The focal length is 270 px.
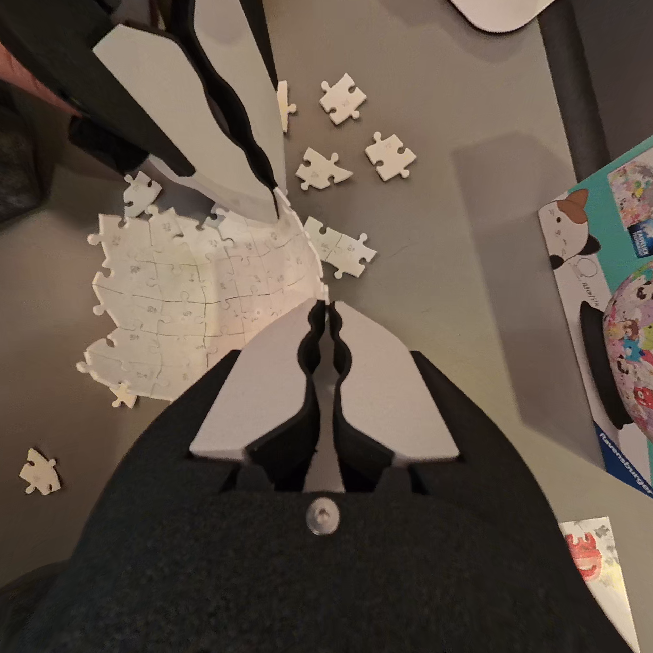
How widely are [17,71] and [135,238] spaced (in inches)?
2.84

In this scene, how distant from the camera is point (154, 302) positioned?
0.166 m

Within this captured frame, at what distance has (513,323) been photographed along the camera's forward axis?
198 millimetres

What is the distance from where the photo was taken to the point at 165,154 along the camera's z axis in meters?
0.104

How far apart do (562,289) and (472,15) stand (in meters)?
0.210

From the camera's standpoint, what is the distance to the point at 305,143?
213mm

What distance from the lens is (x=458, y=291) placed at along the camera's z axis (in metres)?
0.202

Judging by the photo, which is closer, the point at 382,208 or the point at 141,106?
the point at 141,106

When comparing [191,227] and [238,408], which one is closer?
[238,408]

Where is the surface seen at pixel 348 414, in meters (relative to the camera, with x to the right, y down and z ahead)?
(0.006, 0.023, 0.072)

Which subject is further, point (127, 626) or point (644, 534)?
point (644, 534)

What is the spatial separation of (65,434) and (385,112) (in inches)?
14.27

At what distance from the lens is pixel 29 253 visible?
0.230 meters

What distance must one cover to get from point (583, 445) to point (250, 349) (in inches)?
9.50

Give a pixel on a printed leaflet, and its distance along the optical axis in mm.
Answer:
(593, 565), 191 mm

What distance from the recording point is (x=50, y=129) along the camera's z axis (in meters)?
0.230

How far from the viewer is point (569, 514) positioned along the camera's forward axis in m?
0.193

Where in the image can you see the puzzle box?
[618,318]

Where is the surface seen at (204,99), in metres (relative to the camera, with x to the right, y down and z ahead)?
(-0.048, -0.089, 0.108)
